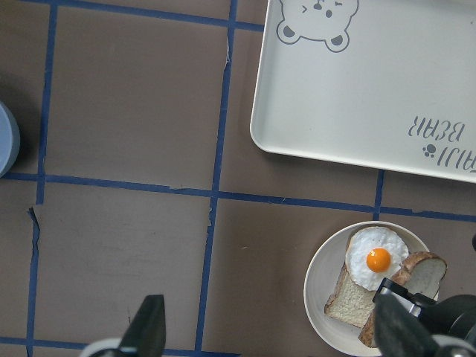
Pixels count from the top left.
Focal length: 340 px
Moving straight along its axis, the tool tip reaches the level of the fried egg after 12.4 inches.
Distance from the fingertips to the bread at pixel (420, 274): 13.5 inches.
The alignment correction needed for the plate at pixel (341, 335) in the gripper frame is 5.3 inches to the right and 8.3 inches down.
